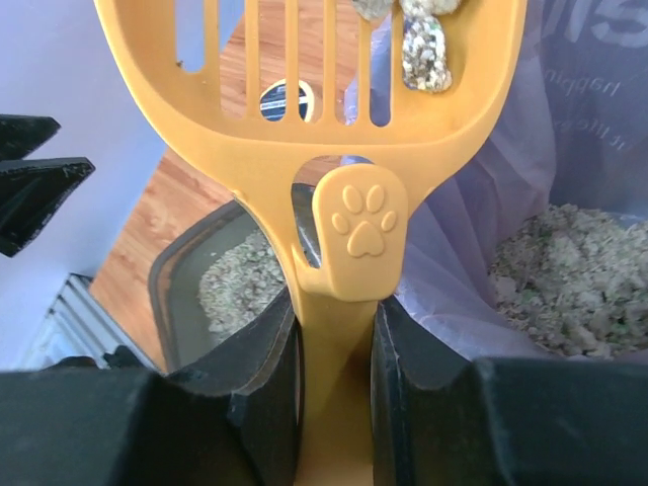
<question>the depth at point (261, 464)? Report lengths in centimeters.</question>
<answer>7.1 cm</answer>
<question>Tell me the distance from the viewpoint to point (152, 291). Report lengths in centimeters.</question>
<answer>51.6 cm</answer>
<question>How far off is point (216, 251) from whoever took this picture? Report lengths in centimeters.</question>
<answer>58.5 cm</answer>
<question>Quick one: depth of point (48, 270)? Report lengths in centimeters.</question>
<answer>75.8 cm</answer>
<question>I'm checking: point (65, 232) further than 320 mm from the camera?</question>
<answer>Yes</answer>
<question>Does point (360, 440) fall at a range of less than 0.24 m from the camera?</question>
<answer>Yes</answer>
